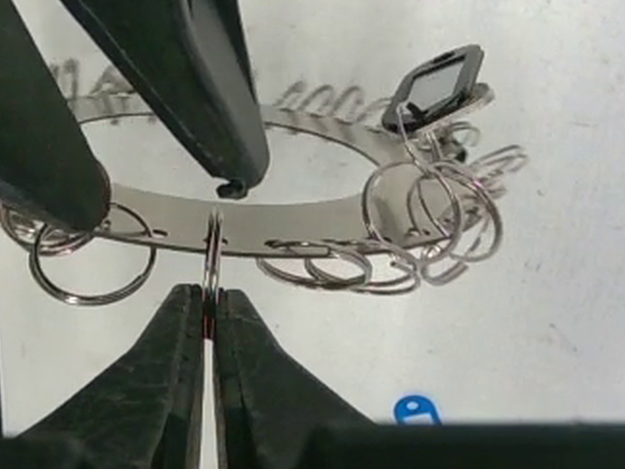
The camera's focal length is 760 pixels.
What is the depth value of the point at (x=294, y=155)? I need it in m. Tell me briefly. The depth of the point at (x=294, y=155) is 0.357 meters.
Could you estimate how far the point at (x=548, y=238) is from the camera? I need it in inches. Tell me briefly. From where the picture was taken, the point at (x=548, y=238) is about 14.6 inches away.
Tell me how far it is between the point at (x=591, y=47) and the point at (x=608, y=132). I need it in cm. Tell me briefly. distance from the point at (x=591, y=47) to the point at (x=608, y=132) is roughly 3.9 centimeters
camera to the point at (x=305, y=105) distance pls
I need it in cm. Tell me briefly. The point at (x=305, y=105) lies at roughly 34.7 centimeters from the camera.
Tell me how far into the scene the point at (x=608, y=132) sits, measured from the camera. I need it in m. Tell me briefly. Along the camera's viewing axis, the point at (x=608, y=132) is 0.346 meters out.
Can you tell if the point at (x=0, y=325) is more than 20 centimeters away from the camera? yes
